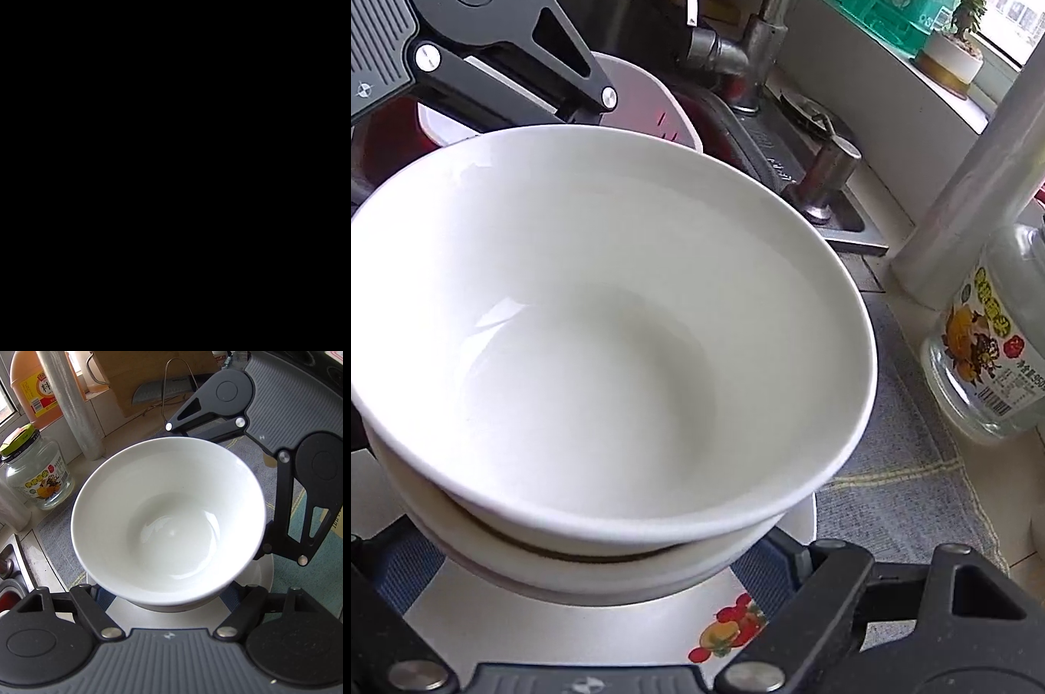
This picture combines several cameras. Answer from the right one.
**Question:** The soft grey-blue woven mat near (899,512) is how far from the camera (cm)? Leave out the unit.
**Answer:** 27.3

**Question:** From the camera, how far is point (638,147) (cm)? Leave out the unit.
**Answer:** 13.9

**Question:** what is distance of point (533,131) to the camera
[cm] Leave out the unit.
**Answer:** 12.8

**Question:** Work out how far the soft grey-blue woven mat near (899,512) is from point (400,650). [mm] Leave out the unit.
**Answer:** 265

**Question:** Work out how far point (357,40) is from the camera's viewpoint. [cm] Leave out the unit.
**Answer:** 9.7

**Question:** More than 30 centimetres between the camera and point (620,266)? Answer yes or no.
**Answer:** No.

